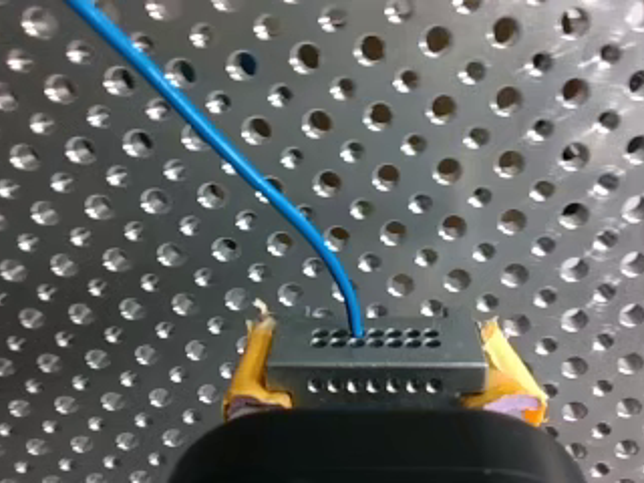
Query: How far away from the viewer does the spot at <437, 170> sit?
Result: 20.5 cm.
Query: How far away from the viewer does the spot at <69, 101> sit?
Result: 20.4 cm.
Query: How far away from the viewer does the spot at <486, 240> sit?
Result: 20.5 cm.
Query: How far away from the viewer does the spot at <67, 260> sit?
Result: 22.9 cm.
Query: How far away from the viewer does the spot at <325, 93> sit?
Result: 19.3 cm.
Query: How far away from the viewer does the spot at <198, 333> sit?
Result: 23.2 cm.
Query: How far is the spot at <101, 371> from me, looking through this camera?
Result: 24.4 cm.
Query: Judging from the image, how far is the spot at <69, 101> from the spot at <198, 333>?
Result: 9.1 cm.
